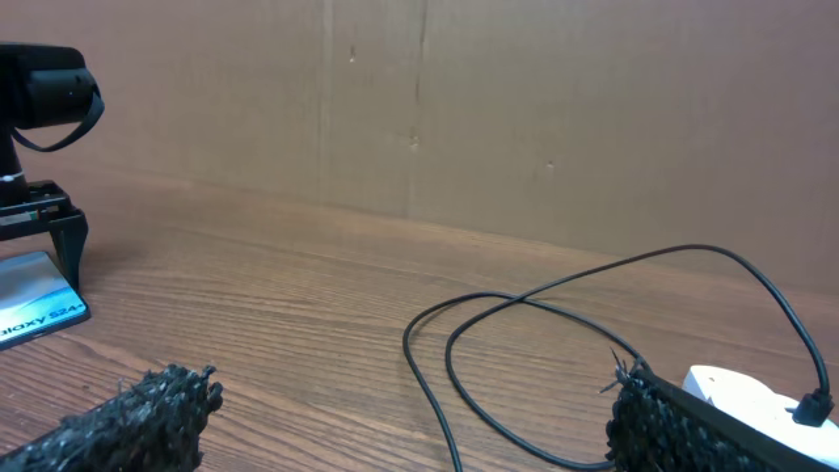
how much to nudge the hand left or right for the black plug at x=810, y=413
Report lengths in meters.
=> Maybe 0.247 meters to the right.
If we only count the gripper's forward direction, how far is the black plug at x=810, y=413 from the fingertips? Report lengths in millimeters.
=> Still 125 millimeters.
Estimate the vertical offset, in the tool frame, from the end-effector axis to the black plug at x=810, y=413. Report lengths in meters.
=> It's 0.142 meters down.
